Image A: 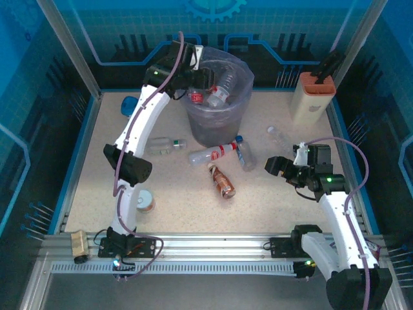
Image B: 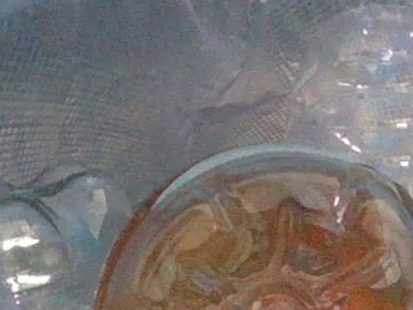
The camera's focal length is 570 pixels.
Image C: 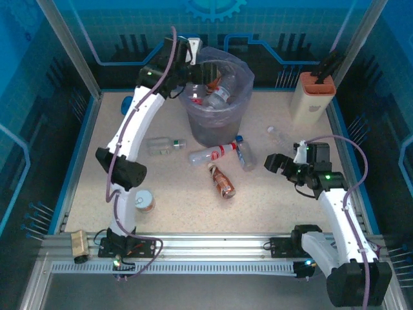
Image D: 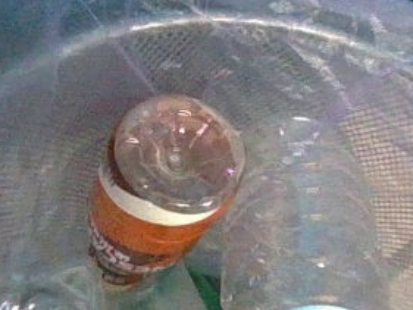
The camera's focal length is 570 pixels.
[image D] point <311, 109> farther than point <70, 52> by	6 cm
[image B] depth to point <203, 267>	10 cm
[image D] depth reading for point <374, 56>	24 cm
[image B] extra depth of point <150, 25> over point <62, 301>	3 cm
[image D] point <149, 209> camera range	22 cm
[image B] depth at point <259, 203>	10 cm
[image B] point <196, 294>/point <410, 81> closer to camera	point <196, 294>
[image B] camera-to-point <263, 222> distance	10 cm
